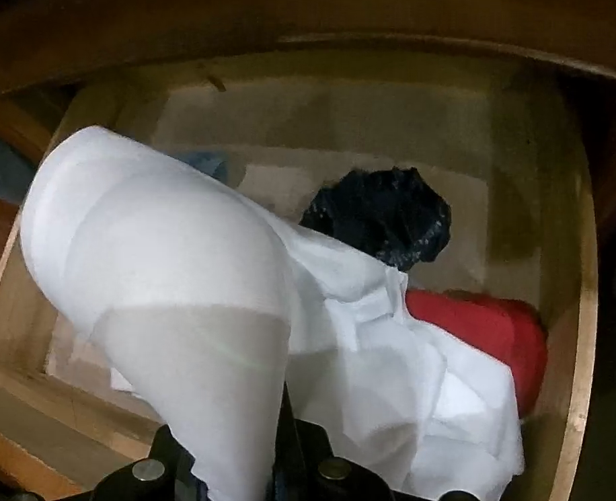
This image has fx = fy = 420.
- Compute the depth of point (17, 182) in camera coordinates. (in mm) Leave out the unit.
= 305
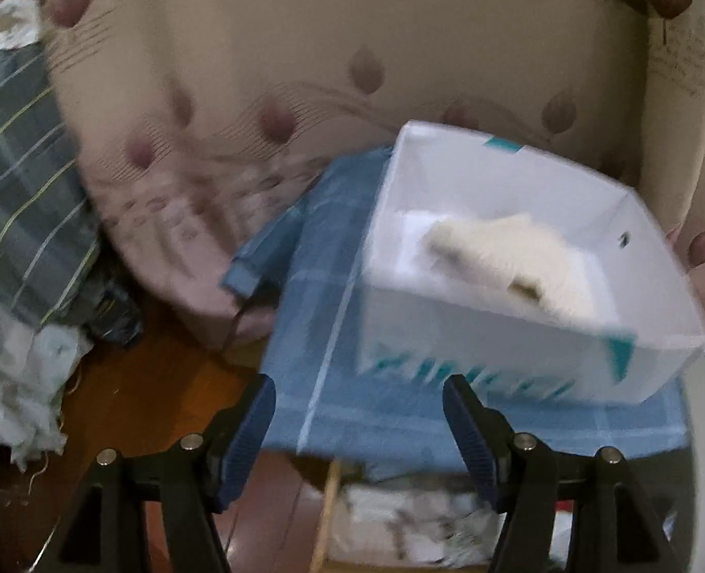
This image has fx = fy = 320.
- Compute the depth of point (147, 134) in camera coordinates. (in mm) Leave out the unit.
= 409
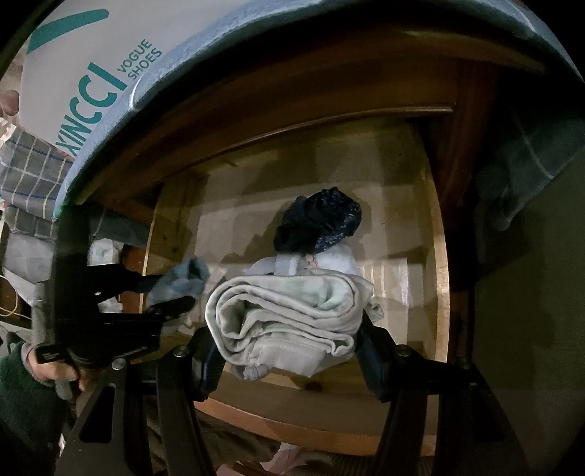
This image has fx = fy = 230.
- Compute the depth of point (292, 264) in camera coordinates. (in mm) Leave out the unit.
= 218
